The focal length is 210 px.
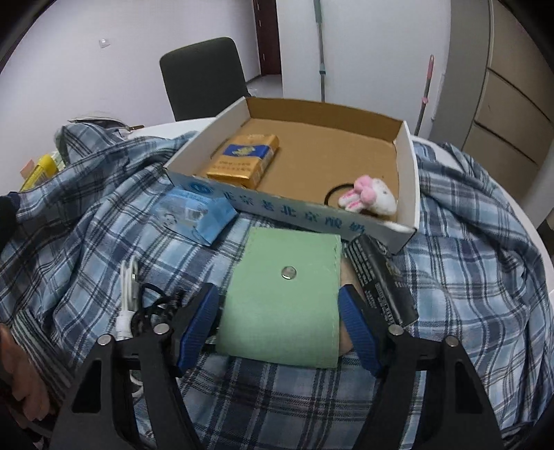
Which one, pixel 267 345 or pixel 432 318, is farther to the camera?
pixel 432 318

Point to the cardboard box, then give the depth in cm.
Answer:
(410, 173), 17.7 cm

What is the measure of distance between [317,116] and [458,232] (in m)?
0.245

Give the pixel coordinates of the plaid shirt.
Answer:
(460, 263)

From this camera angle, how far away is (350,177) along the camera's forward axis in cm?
22.2

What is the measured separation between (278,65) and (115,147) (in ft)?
13.225

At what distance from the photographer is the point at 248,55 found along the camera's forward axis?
267.4cm

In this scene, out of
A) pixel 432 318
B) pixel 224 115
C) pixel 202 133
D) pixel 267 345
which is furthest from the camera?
pixel 224 115

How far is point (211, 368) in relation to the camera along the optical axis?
121mm

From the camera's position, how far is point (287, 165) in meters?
0.240

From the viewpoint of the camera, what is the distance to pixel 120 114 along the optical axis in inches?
48.31

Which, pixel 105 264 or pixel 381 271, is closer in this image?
pixel 381 271

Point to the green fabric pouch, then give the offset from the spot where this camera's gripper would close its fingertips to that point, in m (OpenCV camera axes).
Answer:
[284, 299], offset (0.003, 0.002, -0.014)

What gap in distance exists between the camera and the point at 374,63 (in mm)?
807

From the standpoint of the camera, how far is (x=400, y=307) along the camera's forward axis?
0.338 ft

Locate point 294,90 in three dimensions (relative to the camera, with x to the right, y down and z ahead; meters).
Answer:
(0.119, -0.883, 1.123)

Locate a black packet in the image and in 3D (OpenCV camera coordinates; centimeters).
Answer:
(382, 277), at (6.4, 2.7, 11.3)

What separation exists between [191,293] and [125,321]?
6.2 cm

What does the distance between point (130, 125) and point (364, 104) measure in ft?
6.064

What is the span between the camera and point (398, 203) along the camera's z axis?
0.640 feet

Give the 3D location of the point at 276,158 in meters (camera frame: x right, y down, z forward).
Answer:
(0.001, -0.090, 0.251)
